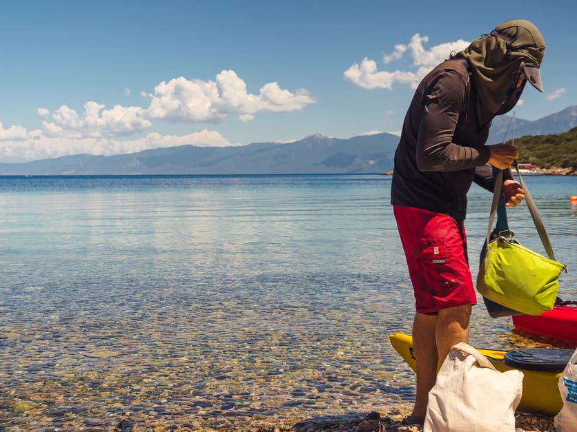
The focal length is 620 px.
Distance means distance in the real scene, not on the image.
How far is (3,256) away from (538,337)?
41.1 feet

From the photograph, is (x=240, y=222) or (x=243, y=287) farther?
(x=240, y=222)

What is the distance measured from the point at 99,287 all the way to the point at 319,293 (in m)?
3.86

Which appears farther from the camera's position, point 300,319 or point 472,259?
point 472,259

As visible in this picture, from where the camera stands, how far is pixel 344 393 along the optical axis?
5.45 meters

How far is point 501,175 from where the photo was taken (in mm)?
3850

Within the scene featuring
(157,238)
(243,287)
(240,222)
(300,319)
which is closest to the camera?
(300,319)

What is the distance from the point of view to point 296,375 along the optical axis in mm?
5941

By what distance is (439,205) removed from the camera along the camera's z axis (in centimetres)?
367

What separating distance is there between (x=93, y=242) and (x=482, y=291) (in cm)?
1555

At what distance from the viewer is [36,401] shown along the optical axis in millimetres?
5268

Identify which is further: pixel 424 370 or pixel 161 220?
pixel 161 220

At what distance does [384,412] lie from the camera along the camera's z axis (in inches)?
194

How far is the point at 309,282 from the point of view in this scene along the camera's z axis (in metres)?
11.1

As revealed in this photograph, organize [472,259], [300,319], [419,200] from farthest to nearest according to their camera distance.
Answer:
[472,259], [300,319], [419,200]

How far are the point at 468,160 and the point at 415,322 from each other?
1125 millimetres

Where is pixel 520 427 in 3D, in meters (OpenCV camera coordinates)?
(1.57, 1.43, 4.23)

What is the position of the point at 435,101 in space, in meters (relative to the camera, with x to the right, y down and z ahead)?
(0.79, -0.62, 3.36)

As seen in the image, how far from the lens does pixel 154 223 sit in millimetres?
24952

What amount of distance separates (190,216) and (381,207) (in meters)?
12.3

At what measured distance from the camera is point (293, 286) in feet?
35.1

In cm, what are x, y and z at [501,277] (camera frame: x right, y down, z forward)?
(127, 37, 372)

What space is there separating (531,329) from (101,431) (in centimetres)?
491
